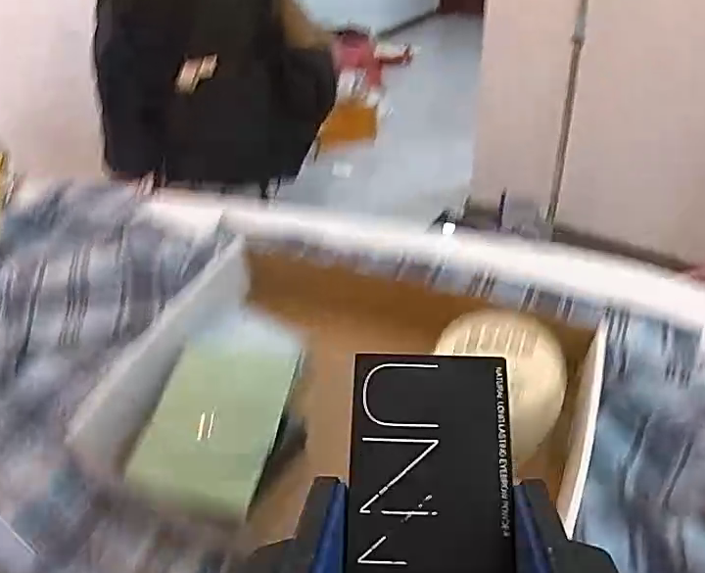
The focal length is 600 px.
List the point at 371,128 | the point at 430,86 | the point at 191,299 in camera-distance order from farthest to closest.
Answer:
the point at 430,86 > the point at 371,128 > the point at 191,299

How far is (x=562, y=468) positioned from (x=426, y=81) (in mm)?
2938

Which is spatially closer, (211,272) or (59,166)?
(211,272)

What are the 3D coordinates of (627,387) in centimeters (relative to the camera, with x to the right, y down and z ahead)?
(16.2, 5.8, 32.7)

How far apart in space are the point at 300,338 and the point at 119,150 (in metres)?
1.397

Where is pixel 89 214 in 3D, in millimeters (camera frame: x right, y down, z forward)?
(-243, -69, 518)

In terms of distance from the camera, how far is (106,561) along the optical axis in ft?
0.872

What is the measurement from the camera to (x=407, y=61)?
10.560 ft

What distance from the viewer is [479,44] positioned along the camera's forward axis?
356.3 centimetres

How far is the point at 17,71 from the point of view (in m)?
1.615

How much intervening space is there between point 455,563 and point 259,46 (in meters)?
1.443

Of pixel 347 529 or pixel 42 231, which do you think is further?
pixel 42 231

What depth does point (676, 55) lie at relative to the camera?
49.41 inches

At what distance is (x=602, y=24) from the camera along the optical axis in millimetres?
1319

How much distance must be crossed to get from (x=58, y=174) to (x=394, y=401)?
2.100 metres

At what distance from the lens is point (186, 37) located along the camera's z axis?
137.4cm

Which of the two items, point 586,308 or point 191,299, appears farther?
point 586,308

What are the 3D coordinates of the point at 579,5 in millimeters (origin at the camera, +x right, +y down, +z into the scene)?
(544, -719, 1319)

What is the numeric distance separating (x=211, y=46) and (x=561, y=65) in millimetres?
884

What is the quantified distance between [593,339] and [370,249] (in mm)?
200

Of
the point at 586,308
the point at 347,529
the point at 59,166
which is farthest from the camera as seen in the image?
the point at 59,166

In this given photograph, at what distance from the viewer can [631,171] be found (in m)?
1.477

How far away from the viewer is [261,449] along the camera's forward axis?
0.287 metres
